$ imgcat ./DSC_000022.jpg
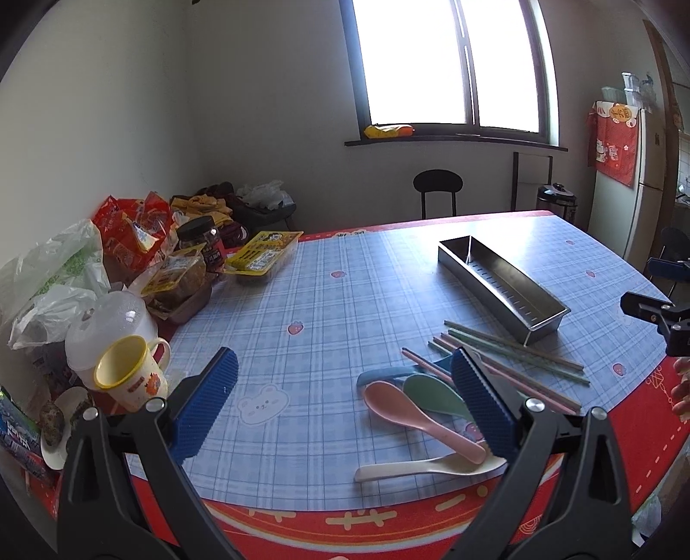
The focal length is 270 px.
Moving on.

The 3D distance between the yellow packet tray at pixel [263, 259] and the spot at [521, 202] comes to 168.4 cm.
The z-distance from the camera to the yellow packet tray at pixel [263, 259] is 53.1 cm.
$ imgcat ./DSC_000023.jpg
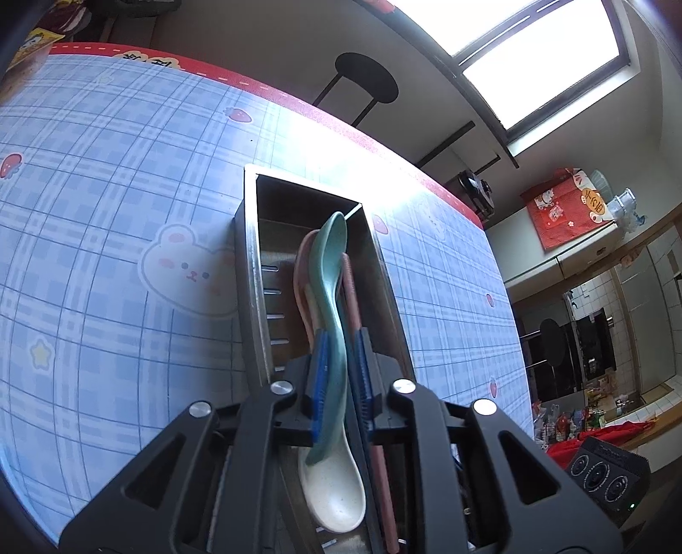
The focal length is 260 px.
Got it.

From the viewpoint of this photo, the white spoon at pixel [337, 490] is 9.7 cm away.
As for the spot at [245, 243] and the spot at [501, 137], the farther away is the spot at [501, 137].
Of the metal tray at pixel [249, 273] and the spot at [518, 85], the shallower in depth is the metal tray at pixel [249, 273].
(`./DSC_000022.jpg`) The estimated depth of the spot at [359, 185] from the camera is 134.5 cm.
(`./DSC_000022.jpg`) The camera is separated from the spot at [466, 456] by 18.3 cm.
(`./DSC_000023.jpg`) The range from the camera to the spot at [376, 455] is 14.1 cm.
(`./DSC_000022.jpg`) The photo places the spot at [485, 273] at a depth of 46.0 cm.
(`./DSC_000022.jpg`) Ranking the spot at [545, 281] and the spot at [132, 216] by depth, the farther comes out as the spot at [132, 216].
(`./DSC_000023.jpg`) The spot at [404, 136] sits 114.1 cm from the camera.
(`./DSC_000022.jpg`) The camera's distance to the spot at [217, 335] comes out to 40.3 cm.
